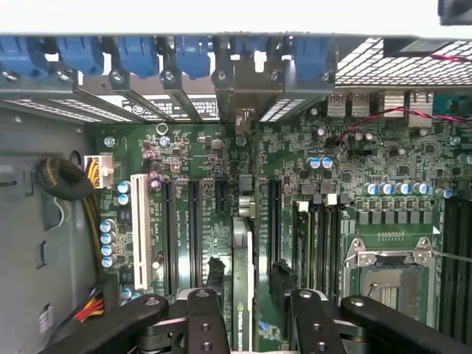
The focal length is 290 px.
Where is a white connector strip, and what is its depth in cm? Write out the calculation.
Position in the image: (140, 197)
Edges: (139, 174), (143, 288)
Span in the image = sqrt((143 - 139)^2 + (288 - 174)^2) = 114 px
Physical span: about 8.6 cm
Depth = focal length * physical span / span in the image = 290 * 8.6 / 114 = 21.9 cm
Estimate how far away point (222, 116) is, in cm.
18.8
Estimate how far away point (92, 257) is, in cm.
22.4
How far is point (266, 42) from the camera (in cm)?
10.5
